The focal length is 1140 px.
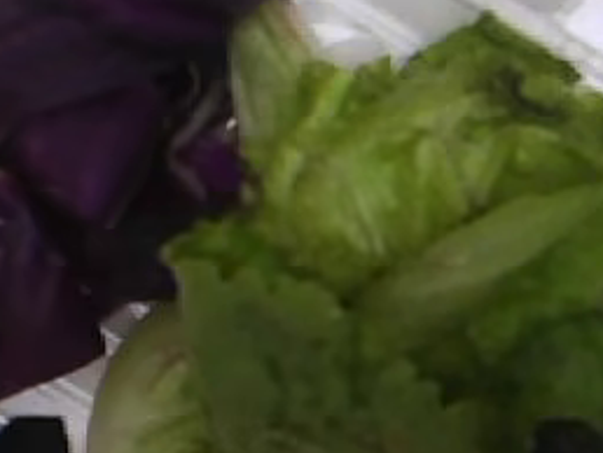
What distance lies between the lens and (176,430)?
0.176m

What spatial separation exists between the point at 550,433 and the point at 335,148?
0.169ft

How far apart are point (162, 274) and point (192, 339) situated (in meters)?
0.021

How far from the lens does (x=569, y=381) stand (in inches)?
5.72

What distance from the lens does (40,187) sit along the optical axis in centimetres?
16.3

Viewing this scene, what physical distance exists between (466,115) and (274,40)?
0.031 m

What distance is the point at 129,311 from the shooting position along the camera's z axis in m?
0.177

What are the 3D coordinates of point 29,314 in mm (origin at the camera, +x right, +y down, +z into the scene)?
(-39, 12, 162)

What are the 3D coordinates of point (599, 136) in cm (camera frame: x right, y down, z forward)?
(3.9, -1.2, 15.1)

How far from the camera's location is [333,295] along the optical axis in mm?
141

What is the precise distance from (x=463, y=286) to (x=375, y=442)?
2.4cm

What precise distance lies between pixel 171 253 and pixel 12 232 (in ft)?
0.116

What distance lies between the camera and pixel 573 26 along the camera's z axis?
0.165m

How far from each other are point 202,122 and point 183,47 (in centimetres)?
1.2

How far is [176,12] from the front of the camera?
15.7 centimetres

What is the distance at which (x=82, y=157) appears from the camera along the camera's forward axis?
16.1 centimetres

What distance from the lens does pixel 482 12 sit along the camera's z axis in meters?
0.160

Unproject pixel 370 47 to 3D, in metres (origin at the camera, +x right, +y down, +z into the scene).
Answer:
(0.010, -0.027, 0.170)
